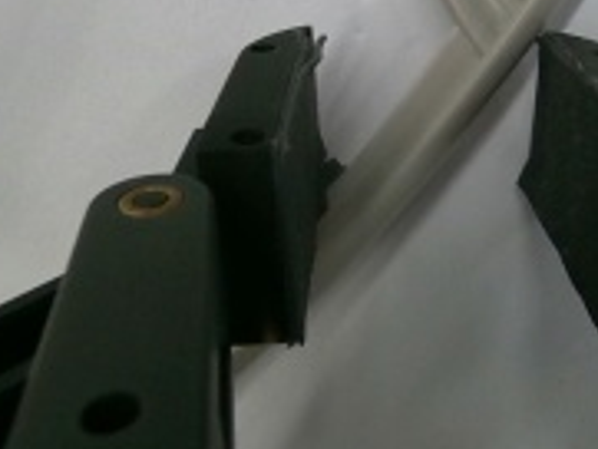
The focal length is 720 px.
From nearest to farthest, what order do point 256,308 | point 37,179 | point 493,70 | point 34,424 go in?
1. point 34,424
2. point 256,308
3. point 493,70
4. point 37,179

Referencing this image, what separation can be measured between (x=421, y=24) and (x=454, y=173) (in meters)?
0.02

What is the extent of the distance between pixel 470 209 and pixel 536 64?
0.077ft

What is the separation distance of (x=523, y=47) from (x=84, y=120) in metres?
0.07

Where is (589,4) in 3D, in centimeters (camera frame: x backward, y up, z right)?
(-9.7, 3.2, 4.2)

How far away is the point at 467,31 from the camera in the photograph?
9.6cm

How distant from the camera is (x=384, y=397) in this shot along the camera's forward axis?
4.36 inches

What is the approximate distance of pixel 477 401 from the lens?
10.8 cm

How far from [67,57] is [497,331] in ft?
0.26

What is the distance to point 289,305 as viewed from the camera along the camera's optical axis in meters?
0.07

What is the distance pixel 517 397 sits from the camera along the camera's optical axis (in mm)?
107

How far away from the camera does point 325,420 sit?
0.11m

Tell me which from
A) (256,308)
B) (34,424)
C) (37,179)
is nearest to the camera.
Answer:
(34,424)

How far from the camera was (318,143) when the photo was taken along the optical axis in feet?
0.33

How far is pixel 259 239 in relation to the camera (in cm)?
7.2

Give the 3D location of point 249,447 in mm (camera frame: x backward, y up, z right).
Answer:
(-116, -34, -7)

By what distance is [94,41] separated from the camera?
11.3 cm

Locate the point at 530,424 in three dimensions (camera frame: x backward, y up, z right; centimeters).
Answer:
(-10.7, -3.0, 3.5)

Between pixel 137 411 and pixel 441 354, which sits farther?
pixel 441 354

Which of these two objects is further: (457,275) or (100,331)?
(457,275)

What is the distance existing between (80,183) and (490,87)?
0.07 meters

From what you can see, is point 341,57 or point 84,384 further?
point 341,57

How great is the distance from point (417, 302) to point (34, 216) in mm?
62
